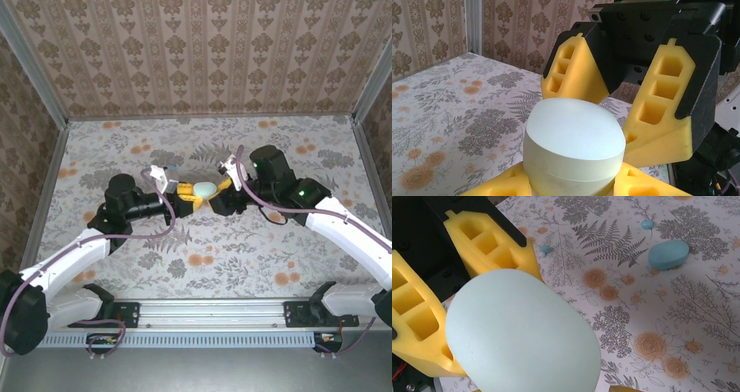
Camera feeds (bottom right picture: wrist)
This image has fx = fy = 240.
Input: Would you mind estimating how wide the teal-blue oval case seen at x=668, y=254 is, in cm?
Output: 4.4 centimetres
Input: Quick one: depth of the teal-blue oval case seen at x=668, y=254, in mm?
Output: 366 millimetres
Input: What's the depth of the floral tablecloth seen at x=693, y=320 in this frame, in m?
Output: 0.332 metres
